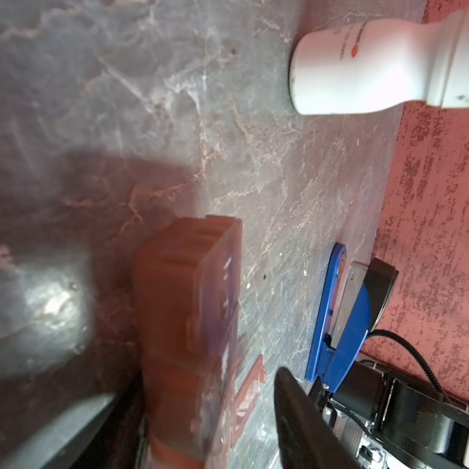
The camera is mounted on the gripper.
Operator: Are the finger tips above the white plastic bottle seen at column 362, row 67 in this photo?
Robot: No.
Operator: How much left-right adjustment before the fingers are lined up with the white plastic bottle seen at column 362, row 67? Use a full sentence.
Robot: I need to move sideways to line up with the white plastic bottle seen at column 362, row 67, and the move is 64 millimeters to the right.
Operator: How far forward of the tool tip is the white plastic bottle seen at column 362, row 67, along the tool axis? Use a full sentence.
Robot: The axial distance from the jaws to the white plastic bottle seen at column 362, row 67 is 65 millimeters.
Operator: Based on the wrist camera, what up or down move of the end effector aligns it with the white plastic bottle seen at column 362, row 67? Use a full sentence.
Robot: Aligning the fingers with the white plastic bottle seen at column 362, row 67, as seen in the wrist camera, takes a vertical move of 96 millimeters up.
